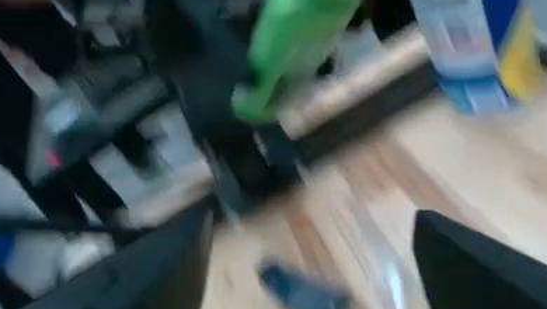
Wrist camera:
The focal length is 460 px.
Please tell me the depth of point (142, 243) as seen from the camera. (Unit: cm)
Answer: 8.5 centimetres
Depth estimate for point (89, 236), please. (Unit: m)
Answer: 0.584 metres
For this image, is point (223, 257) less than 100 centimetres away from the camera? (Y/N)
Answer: Y
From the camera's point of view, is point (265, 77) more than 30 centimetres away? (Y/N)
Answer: N
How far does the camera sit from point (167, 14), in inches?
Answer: 9.1 inches
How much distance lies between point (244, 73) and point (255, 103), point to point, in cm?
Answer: 2.1 centimetres
